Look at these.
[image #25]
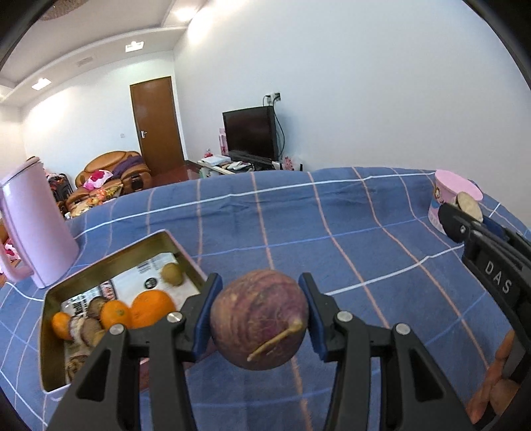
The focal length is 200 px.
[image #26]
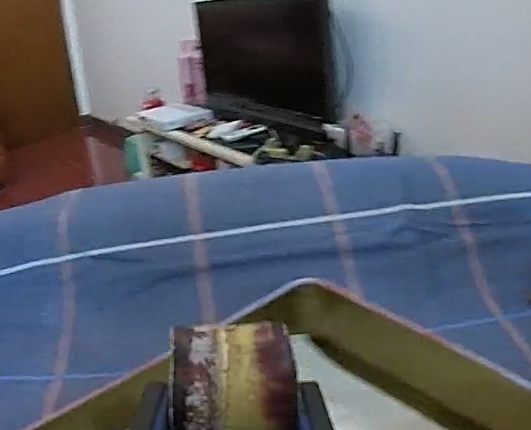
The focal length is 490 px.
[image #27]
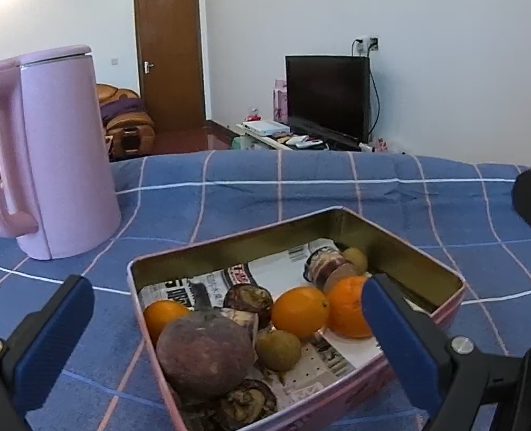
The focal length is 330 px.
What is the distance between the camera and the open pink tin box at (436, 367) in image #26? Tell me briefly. Roughly 205 mm from the viewpoint.
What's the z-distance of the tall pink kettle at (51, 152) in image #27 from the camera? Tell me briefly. 251 mm or so.
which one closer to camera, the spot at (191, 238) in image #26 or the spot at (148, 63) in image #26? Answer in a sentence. That's the spot at (191, 238) in image #26.
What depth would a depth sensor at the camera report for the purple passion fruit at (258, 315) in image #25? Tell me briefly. Looks like 72 mm.
